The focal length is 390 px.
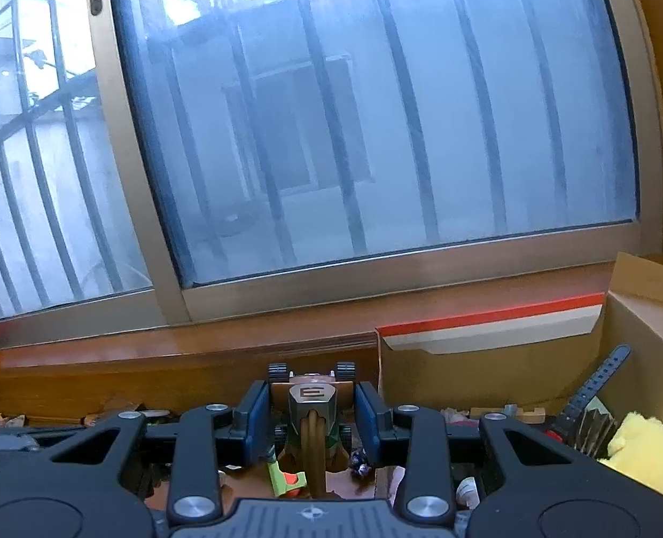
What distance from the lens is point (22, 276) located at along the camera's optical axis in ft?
2.366

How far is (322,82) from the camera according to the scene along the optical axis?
0.460 m

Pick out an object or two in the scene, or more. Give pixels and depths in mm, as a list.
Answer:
- toy car [312,404]: 122 mm

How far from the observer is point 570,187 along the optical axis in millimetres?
454

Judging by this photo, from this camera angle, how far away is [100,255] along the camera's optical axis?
2.234ft

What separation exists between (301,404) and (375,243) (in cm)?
40.5

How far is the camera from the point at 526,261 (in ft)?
1.512

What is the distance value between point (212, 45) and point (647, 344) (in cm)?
58.7

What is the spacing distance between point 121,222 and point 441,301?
56.3 cm

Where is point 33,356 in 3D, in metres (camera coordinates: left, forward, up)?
(0.513, 0.533, -0.143)

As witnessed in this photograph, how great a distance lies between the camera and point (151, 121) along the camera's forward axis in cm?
48.1

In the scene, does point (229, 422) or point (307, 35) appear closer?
point (229, 422)

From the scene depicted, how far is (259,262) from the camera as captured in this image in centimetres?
53.6

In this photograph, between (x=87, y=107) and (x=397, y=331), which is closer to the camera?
(x=397, y=331)

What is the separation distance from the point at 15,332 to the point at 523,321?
2.940ft

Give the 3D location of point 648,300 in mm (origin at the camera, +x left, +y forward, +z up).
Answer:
(-319, 304, -25)

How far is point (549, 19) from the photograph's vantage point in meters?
0.386

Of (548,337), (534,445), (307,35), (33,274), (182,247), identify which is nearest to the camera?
(534,445)
